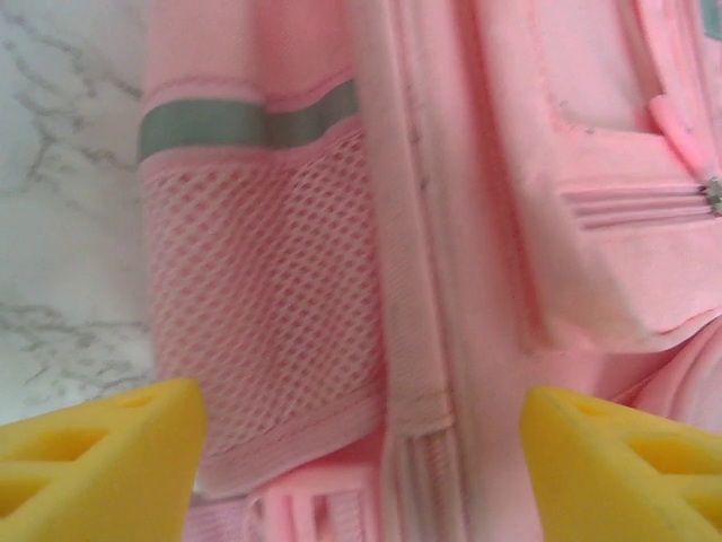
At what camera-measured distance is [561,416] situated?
7.8 centimetres

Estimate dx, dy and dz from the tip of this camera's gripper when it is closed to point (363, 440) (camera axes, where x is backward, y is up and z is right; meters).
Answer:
(-0.004, -0.003, -0.001)

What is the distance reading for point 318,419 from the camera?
9.5cm

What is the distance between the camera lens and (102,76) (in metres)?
0.13

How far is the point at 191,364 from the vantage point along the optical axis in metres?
0.09

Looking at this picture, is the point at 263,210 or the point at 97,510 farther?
the point at 263,210

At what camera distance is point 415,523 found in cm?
9.0

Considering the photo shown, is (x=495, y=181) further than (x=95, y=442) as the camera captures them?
Yes

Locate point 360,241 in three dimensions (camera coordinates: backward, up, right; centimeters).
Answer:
(-9.7, 0.6, 0.1)

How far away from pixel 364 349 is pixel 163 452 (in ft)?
0.14

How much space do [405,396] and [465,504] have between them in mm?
25

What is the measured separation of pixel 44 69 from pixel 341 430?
0.404 ft

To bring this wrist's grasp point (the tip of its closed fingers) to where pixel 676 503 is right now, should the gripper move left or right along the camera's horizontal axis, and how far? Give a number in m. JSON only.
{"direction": "right", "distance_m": 0.038}

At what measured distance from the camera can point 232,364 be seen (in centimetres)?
9.3

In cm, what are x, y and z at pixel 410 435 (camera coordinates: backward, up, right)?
(-8.7, -3.2, 1.0)

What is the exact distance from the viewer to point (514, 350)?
4.02 inches

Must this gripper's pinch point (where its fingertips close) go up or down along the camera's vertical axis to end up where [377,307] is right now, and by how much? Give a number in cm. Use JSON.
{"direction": "up", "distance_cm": 2.7}

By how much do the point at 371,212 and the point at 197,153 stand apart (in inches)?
1.48

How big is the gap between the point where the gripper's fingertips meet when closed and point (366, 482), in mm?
13

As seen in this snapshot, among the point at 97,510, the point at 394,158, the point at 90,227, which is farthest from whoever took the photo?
the point at 90,227

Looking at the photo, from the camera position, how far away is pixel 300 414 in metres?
0.10

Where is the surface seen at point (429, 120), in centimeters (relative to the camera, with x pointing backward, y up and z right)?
(-9.1, 3.1, 1.5)

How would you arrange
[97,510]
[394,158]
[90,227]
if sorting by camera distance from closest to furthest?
1. [97,510]
2. [394,158]
3. [90,227]

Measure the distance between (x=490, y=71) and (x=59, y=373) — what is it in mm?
133

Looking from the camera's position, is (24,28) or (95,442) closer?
(95,442)

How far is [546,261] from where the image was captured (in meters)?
0.10

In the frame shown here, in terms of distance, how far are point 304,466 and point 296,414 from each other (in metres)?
0.01
